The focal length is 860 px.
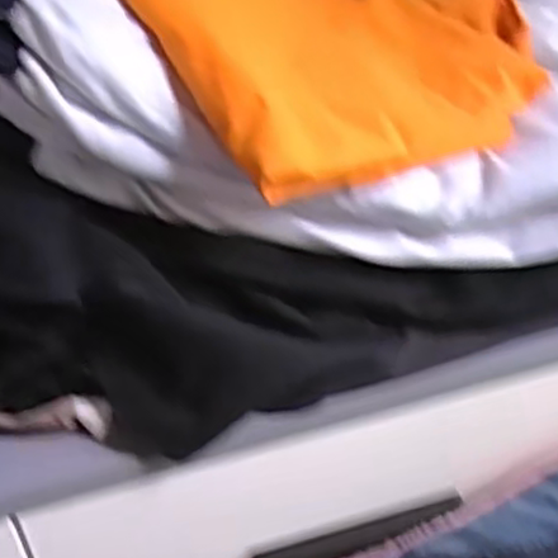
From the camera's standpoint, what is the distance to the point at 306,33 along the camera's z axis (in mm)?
515

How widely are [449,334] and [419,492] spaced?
11.2cm

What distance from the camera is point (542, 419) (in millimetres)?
542

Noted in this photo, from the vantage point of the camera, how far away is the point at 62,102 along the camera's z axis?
429mm

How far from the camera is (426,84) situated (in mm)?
508

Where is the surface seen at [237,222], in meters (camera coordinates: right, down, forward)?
(-0.023, -0.031, 0.478)

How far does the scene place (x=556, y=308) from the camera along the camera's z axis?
51.5 cm

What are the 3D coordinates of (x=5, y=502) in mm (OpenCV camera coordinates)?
(-142, 117, 444)

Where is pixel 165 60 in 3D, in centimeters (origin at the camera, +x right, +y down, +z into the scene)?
(-5.8, -11.3, 45.0)

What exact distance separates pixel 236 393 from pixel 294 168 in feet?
0.400

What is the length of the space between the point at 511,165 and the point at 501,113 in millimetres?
33

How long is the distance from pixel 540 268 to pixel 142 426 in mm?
249

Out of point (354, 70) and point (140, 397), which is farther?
point (354, 70)

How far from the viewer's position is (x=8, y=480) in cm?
44.5

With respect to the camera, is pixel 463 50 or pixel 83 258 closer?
pixel 83 258

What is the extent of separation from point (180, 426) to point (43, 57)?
194mm

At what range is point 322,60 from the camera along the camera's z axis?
496 millimetres

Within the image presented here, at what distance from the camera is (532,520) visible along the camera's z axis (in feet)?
1.628

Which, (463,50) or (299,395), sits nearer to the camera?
(299,395)

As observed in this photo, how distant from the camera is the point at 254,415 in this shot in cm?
45.5

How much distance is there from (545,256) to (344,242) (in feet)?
0.396
